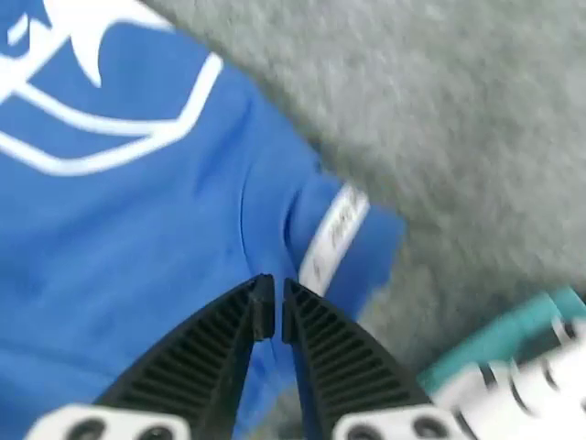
In this image, the depth of the spot at pixel (199, 181) is roughly 0.16 m.
Of the spot at pixel (174, 126) and the spot at pixel (526, 289), nearest the camera position is the spot at pixel (174, 126).
Between the spot at pixel (342, 321) and the spot at pixel (388, 200), the one lying at greater depth is the spot at pixel (388, 200).
Given the spot at pixel (204, 58) and the spot at pixel (445, 81), the farther one from the lens is the spot at pixel (445, 81).
The 3D distance between the spot at pixel (204, 58) and the spot at pixel (174, 126) comes to 0.03 m.
The straight-line distance between the spot at pixel (342, 321) and the spot at pixel (388, 200) is 0.09 m.
